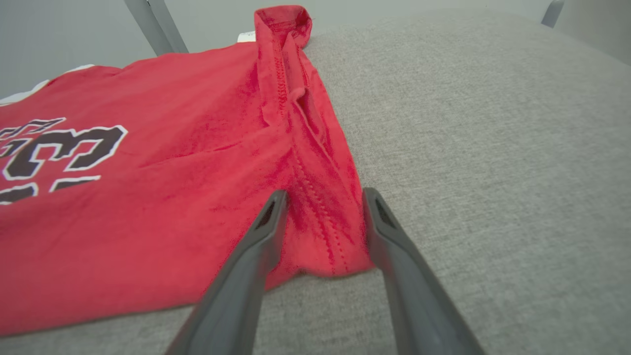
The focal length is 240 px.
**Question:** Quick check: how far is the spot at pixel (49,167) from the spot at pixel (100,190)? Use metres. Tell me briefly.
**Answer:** About 0.061 m apart.

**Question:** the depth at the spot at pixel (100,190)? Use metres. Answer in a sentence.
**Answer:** It's about 0.124 m away.

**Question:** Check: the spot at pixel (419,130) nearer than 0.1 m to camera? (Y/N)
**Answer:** N

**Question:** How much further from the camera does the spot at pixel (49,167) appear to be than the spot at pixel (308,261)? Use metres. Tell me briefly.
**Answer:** 0.048 m behind.

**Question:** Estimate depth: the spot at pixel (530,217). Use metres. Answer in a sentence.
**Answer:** It's roughly 0.101 m from the lens.

